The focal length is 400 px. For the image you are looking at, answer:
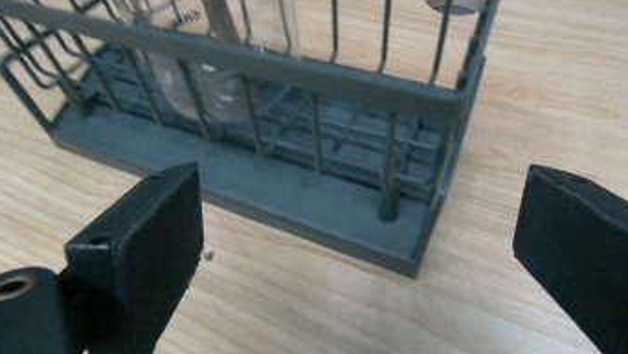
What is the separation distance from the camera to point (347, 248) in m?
0.186

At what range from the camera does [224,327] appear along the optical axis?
0.569ft

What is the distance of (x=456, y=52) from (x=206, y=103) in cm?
19.8

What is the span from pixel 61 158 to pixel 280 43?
0.553ft

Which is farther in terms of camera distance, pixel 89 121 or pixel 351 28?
pixel 351 28

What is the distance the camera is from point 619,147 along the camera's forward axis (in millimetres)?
222

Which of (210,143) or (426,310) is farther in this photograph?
(210,143)

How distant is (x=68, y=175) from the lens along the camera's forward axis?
23.4cm

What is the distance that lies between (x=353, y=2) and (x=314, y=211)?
227 millimetres

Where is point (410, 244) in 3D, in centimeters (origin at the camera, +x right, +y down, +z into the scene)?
(4.2, 3.0, 17.4)

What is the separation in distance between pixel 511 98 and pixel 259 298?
0.198 meters

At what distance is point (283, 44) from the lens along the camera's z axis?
16.2cm

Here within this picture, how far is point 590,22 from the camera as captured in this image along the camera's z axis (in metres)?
0.300

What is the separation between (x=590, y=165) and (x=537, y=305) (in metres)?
0.094

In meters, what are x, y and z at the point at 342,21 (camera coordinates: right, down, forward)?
(0.023, -0.127, 0.321)

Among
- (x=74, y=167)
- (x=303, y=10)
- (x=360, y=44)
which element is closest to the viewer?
(x=74, y=167)

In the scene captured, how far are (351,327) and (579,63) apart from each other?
0.242m

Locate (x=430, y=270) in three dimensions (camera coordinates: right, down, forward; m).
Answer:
(0.054, 0.043, 0.183)

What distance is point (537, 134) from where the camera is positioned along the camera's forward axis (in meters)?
0.232

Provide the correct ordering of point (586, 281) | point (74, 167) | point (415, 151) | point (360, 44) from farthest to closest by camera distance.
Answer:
1. point (360, 44)
2. point (74, 167)
3. point (415, 151)
4. point (586, 281)

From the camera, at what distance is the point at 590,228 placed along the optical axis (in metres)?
0.072

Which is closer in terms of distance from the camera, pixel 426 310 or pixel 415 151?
pixel 426 310

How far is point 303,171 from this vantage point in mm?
197
